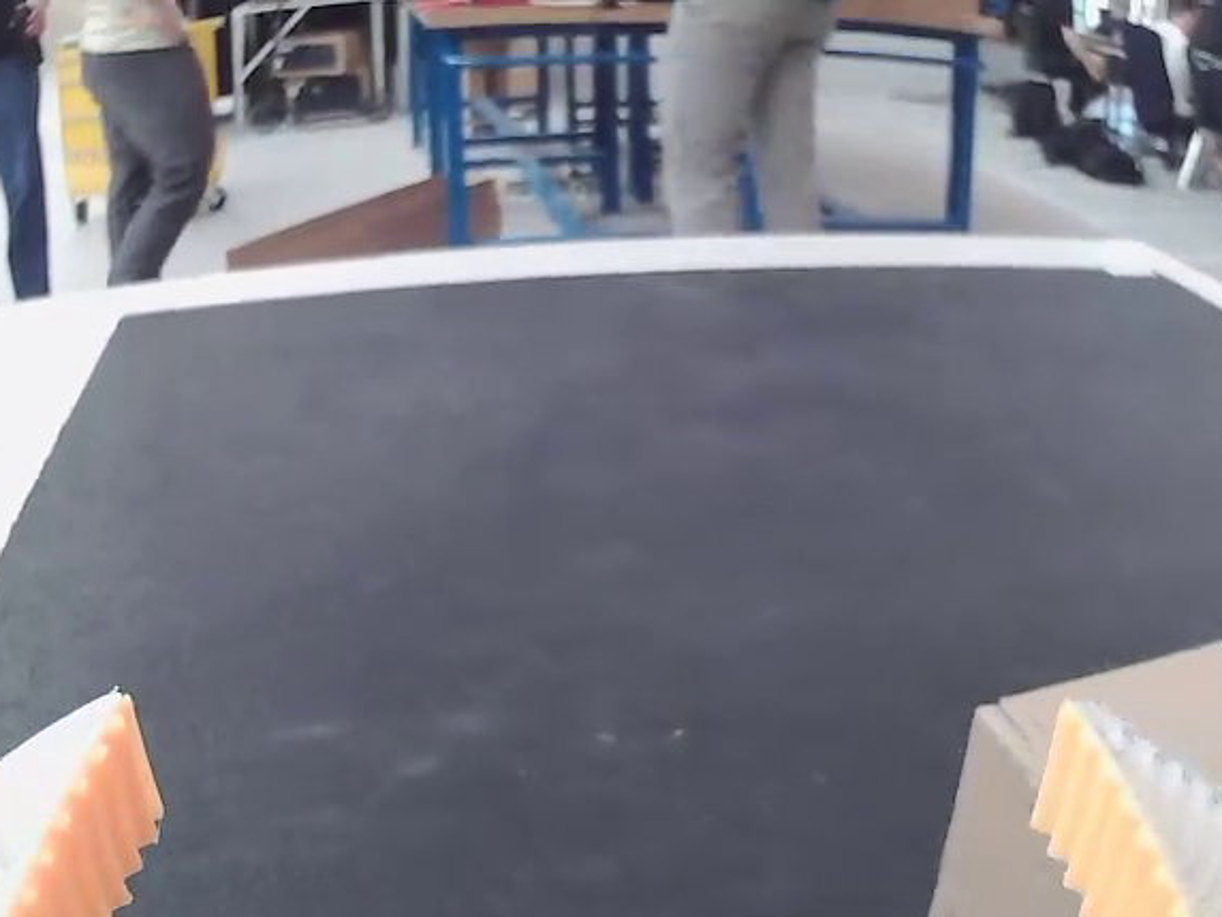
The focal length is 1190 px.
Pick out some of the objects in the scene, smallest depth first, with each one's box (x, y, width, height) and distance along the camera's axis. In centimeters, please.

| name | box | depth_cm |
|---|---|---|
| yellow cart | [58, 17, 168, 207] | 383.4 |
| black chair | [1119, 24, 73, 145] | 497.6 |
| black backpack | [1038, 120, 107, 66] | 504.4 |
| brown cardboard box | [288, 30, 82, 47] | 537.6 |
| black backpack | [1010, 81, 52, 58] | 539.5 |

